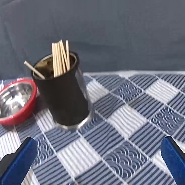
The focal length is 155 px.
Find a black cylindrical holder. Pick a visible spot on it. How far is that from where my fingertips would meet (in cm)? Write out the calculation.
Where the fingertips would meet: pixel (98, 137), depth ~ 12.9 cm
Black cylindrical holder: pixel (65, 98), depth ~ 32.2 cm
Forward = object depth - fingertip depth = 32.2 - 12.9 = 19.3 cm
Right of the fingertips ~ -6.6 cm
Down from the fingertips ~ -2.9 cm
Distance = sqrt(forward**2 + right**2 + down**2) = sqrt(19.3**2 + (-6.6)**2 + (-2.9)**2) = 20.6 cm
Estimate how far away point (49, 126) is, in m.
0.400
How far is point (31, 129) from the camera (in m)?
0.401
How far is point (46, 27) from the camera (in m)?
0.425
